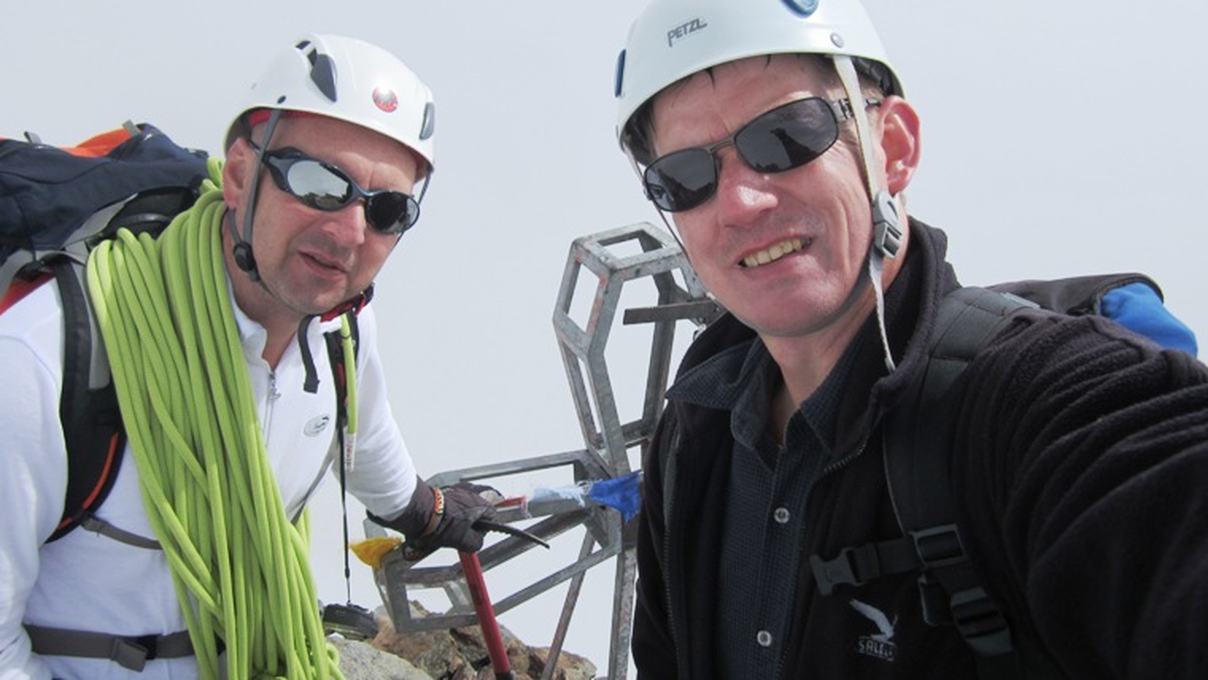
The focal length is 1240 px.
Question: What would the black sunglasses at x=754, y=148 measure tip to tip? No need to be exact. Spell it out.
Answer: Seven inches

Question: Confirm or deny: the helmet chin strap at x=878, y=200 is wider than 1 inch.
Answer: Nope

